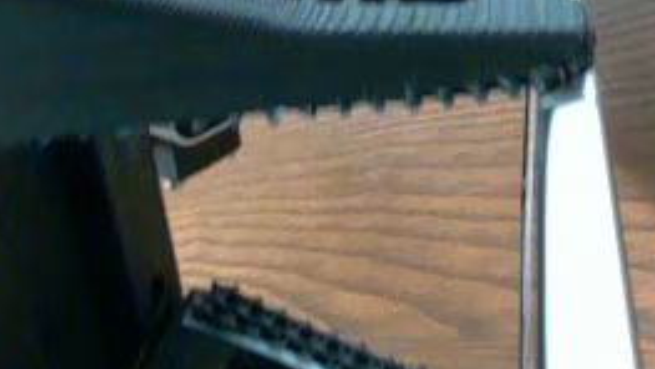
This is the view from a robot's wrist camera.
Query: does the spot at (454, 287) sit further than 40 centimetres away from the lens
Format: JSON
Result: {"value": false}
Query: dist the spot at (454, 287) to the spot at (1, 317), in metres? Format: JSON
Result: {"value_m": 0.222}
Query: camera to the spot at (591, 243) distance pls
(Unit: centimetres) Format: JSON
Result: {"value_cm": 6.2}
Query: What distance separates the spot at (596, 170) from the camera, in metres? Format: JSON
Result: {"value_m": 0.071}
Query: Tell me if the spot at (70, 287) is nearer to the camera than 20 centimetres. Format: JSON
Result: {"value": true}
